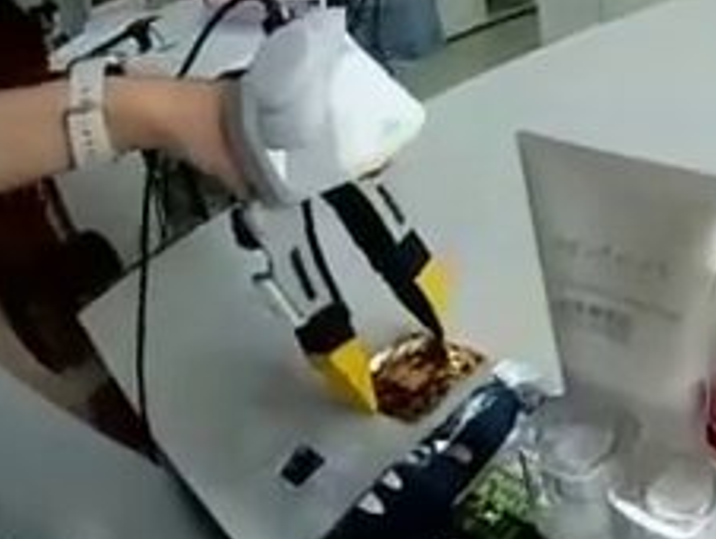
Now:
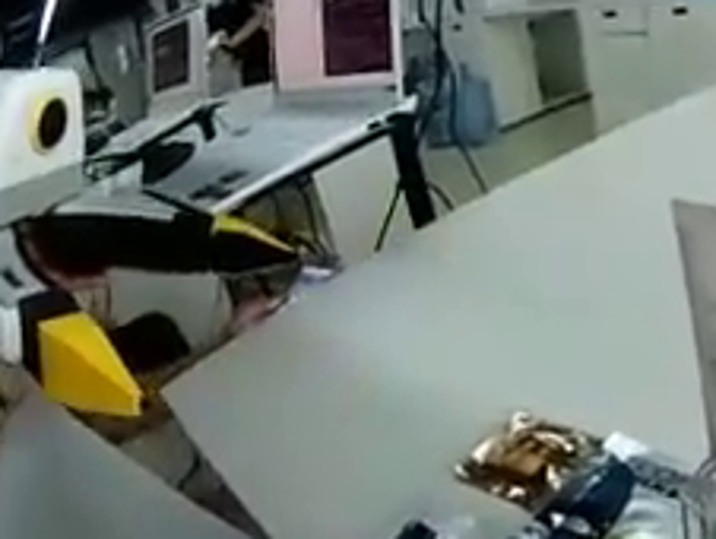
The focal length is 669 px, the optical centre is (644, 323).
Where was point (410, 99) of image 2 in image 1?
[335, 13]
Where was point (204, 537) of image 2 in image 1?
[105, 463]
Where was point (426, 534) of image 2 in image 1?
[314, 460]
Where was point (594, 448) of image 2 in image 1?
[480, 368]
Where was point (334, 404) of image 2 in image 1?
[238, 324]
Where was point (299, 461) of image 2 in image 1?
[201, 383]
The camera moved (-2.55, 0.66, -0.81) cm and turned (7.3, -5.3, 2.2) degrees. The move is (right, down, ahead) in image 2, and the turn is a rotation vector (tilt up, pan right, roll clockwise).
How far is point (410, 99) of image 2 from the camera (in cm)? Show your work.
In image 1: (335, 13)
Lens distortion: too large to triangulate
Depth by eye ≈ 66.9 cm
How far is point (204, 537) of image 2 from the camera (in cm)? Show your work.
In image 1: (105, 463)
Lens distortion: too large to triangulate
Depth by eye ≈ 32.2 cm
